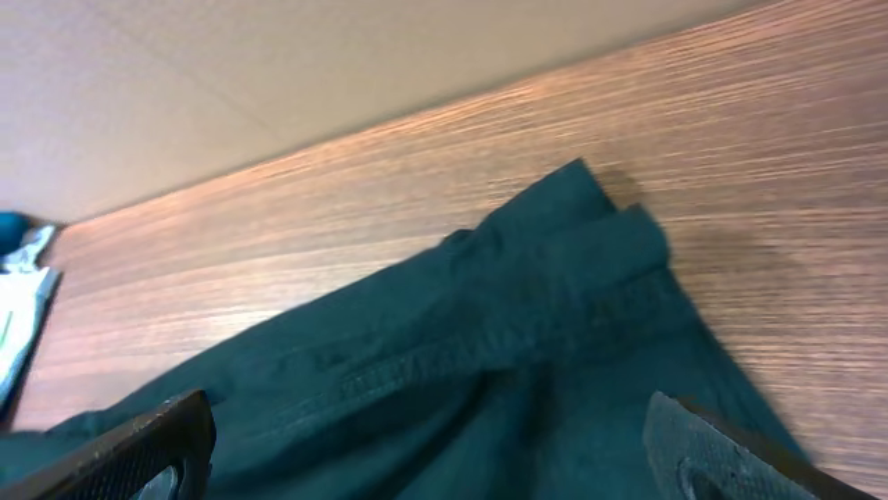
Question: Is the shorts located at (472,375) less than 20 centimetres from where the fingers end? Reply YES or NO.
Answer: YES

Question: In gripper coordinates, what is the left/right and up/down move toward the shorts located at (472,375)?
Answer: 1.5 centimetres right, 7.3 centimetres down

